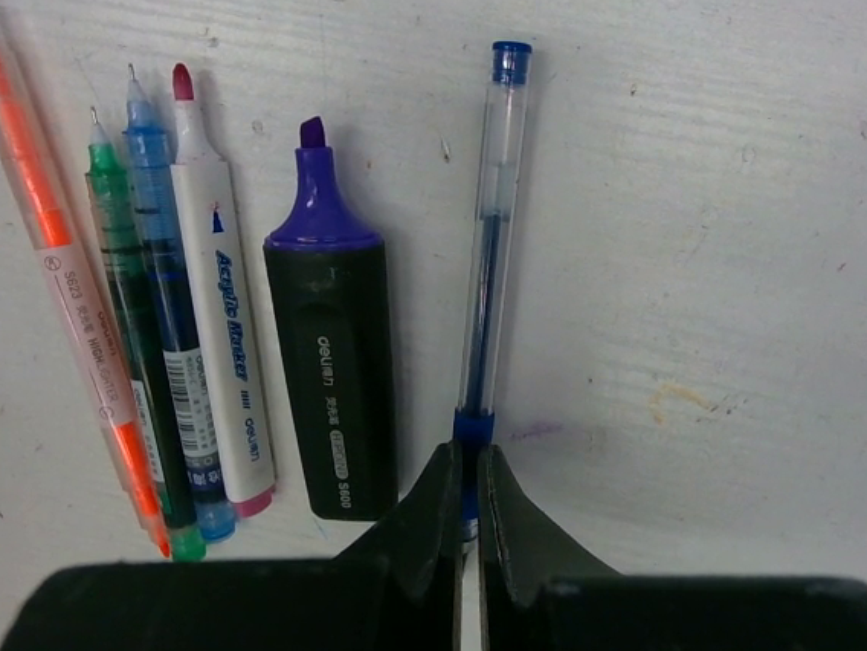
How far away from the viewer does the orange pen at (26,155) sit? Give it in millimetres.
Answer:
137
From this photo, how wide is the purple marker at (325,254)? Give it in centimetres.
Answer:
2.5
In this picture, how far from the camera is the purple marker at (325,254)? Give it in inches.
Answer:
5.1
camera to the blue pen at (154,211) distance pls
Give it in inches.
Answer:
5.4
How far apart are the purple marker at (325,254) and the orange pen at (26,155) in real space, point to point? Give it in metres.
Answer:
0.076
